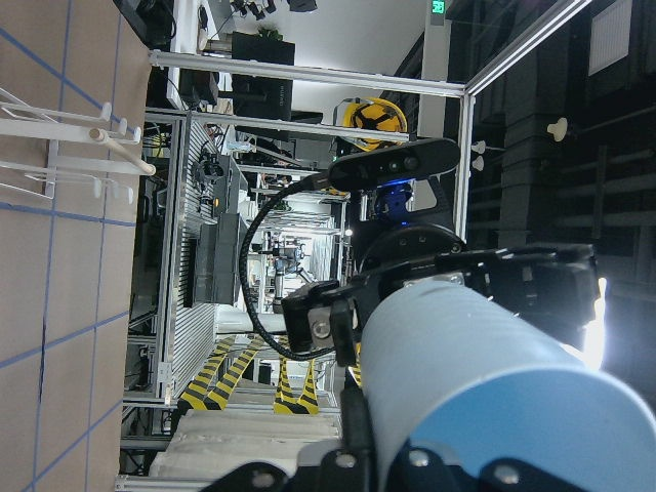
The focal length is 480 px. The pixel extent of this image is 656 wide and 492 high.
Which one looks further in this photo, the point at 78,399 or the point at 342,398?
the point at 78,399

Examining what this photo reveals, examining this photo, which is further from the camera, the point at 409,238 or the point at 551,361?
the point at 409,238

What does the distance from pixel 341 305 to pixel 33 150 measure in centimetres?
73.9

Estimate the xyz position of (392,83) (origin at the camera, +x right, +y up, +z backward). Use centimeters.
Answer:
(18.4, 49.3, -142.6)

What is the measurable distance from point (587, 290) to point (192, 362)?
2.05 metres

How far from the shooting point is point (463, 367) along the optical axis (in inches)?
5.22

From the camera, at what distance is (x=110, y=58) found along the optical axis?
1.05m

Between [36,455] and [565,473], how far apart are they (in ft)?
3.17

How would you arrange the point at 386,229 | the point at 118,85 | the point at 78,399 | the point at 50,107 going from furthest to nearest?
the point at 118,85 > the point at 78,399 > the point at 50,107 > the point at 386,229

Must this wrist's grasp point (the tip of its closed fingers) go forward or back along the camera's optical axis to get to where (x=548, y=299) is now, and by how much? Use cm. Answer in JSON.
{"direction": "forward", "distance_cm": 8.1}

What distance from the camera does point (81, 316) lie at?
1.00m

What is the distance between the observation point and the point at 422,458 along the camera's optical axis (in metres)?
0.11

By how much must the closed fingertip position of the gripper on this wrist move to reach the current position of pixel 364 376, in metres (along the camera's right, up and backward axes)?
(-0.001, 0.012, -0.006)

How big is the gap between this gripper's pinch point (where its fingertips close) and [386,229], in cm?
17.8

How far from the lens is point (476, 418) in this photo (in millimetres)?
135

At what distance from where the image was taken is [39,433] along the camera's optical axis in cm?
85.1

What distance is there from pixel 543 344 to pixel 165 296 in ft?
5.65

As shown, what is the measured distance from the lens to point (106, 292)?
113.0 cm

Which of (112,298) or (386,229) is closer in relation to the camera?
(386,229)

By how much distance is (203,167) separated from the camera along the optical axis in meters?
1.97

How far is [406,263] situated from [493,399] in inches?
4.93

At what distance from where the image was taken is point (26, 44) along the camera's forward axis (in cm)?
71.6

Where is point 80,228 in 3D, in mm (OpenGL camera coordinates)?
(-509, 40, -966)

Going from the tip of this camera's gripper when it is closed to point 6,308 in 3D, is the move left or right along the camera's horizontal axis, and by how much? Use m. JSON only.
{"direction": "left", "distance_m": 0.509}

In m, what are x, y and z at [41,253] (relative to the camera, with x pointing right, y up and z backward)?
(-0.499, -0.010, -0.819)

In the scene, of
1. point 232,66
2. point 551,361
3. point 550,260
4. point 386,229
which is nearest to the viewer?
point 551,361

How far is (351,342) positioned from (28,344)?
2.541 feet
